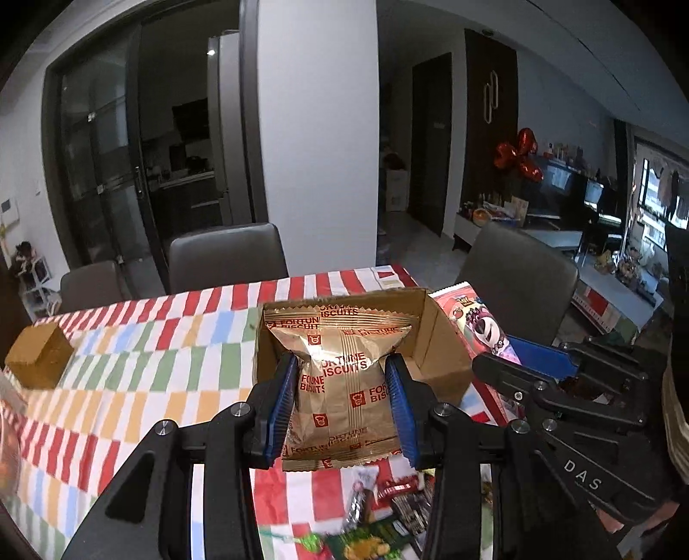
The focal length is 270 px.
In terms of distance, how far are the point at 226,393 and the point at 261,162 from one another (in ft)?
3.731

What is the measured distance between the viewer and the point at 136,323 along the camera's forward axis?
1.714 feet

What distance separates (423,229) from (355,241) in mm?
1794

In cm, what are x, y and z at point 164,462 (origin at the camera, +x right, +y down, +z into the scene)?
(-4.7, 4.5, 4.8)

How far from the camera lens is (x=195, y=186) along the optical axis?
2745mm

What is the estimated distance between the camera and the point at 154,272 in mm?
1464

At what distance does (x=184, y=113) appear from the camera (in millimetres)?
2330

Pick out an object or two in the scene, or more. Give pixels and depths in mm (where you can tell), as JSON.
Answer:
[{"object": "pink packet", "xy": [478, 323], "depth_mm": 149}, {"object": "open cardboard box", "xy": [444, 345], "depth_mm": 327}, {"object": "small brown closed box", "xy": [39, 362]}]

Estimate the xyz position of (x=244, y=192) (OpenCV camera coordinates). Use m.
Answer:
(-0.536, -0.556, 1.324)

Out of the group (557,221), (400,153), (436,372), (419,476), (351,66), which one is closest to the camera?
(419,476)

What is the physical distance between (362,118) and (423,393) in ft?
4.518

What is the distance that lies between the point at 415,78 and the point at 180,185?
3.236m

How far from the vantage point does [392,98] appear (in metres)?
3.042

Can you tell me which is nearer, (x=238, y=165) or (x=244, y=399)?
(x=244, y=399)

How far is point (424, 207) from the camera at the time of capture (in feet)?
10.129

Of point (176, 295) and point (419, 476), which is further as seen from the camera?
point (176, 295)

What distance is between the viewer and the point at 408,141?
3042 millimetres

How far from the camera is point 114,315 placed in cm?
54.4
